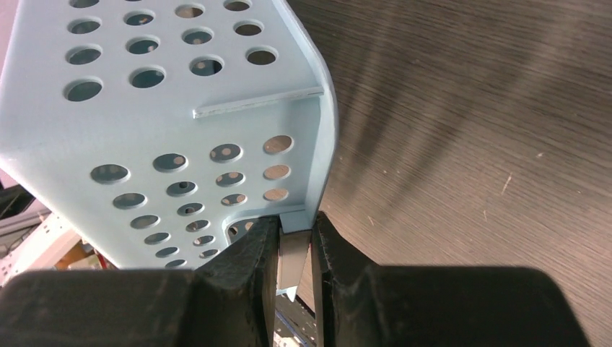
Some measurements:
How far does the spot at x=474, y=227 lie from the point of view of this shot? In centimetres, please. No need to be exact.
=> approximately 21 cm
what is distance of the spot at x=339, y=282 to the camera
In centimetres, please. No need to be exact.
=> approximately 6 cm
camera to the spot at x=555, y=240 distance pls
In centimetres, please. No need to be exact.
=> approximately 18 cm
